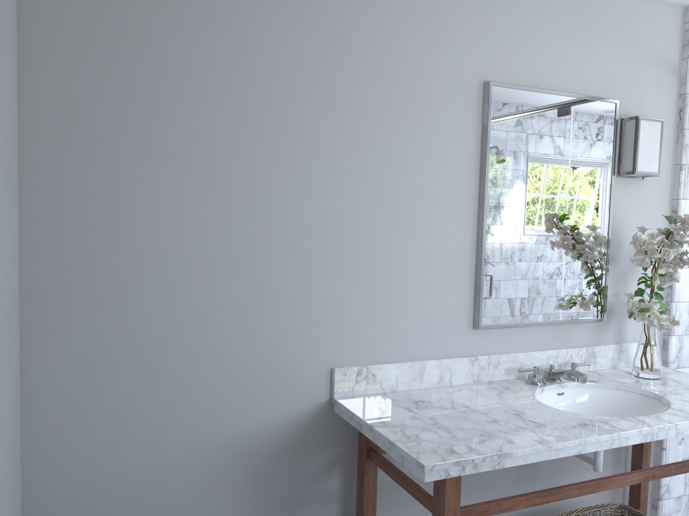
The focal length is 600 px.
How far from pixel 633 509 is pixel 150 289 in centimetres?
212

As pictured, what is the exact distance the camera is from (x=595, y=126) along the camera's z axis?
2.55 meters

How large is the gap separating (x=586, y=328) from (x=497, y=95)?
111 centimetres

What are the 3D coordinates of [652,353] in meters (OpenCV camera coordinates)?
(1.32, 0.41, 2.55)

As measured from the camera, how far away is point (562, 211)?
2.52 m

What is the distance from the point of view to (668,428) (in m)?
1.98

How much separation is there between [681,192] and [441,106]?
1338 millimetres

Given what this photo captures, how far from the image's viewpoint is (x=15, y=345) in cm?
162

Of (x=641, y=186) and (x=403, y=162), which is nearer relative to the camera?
(x=403, y=162)

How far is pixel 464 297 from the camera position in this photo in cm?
238

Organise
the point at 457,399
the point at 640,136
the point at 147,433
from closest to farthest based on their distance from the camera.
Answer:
the point at 147,433, the point at 457,399, the point at 640,136

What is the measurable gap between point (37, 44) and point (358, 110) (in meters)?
1.03

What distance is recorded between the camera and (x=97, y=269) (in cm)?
182

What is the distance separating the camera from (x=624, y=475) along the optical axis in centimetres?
198

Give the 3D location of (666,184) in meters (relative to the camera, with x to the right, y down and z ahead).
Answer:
(1.51, -0.35, 2.80)

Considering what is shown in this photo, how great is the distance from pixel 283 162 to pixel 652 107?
5.87 feet

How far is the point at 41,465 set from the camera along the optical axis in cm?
179

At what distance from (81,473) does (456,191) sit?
1627 mm

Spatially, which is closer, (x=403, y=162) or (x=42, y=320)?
(x=42, y=320)

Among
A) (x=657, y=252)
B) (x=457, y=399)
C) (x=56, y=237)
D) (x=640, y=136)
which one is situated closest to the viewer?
(x=56, y=237)

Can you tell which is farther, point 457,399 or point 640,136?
point 640,136

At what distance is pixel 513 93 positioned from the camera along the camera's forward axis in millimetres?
2368

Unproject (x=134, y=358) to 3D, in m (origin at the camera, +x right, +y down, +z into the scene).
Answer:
(-0.66, 0.32, 1.88)
